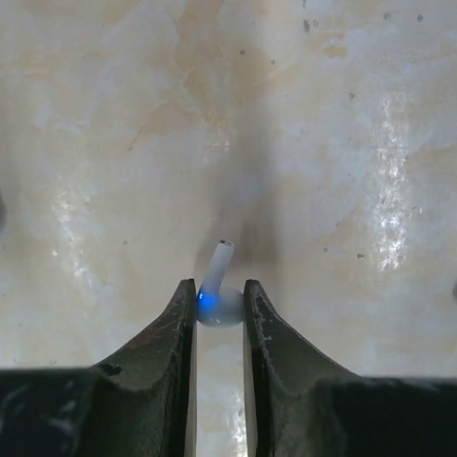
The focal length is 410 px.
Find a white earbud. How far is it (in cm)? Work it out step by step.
Pixel: (219, 300)
Endpoints: (220, 241), (220, 326)
Apparent size = 326 − 241 = 85 px
Physical size ≈ 3.1 cm
Distance = focal length × physical size ÷ apparent size = 410 × 3.1 ÷ 85 = 15.0 cm
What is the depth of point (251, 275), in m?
0.159
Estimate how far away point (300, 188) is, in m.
0.147
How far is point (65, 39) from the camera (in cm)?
14.2
